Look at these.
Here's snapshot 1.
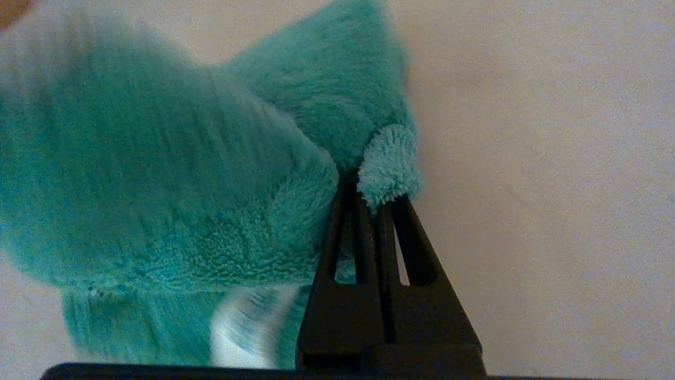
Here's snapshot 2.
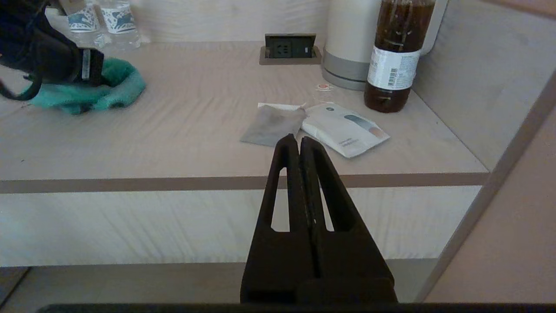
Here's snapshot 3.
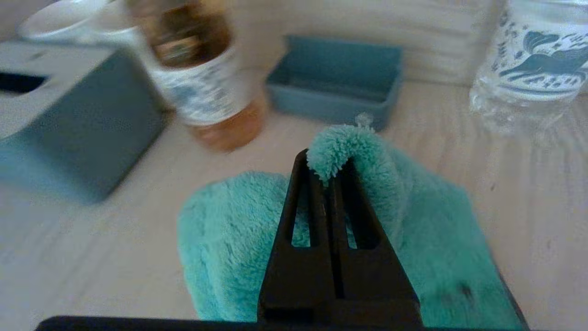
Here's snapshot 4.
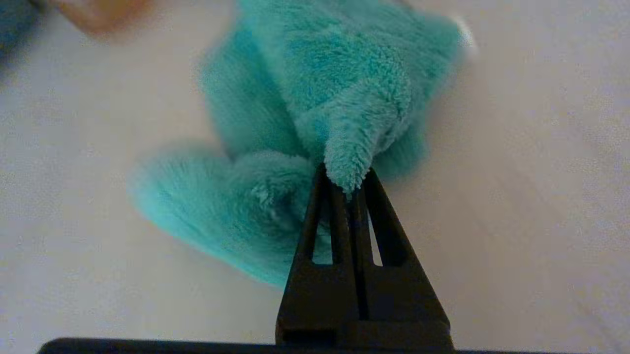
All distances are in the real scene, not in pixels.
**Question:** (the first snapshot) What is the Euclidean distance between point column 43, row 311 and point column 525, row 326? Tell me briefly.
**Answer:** ~25.9 cm

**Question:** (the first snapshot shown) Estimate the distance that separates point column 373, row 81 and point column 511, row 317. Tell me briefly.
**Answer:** Straight line: 13.0 cm.

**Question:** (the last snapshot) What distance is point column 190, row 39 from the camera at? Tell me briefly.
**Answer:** Roughly 26.5 cm.

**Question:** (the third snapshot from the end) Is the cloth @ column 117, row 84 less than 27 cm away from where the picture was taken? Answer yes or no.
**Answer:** no

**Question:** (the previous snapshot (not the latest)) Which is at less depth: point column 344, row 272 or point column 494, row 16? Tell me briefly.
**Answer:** It looks like point column 344, row 272 is nearer.

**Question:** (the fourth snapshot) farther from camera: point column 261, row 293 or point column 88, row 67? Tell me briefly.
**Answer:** The more distant is point column 88, row 67.

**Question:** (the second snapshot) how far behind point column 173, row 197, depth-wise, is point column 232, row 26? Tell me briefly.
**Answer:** Estimated 43.4 cm.

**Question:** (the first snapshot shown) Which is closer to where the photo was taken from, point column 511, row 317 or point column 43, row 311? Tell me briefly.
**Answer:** It's point column 511, row 317.

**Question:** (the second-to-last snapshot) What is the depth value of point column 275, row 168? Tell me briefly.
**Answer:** I'd say 29.6 cm.

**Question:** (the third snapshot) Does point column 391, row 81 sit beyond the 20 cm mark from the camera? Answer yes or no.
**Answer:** yes

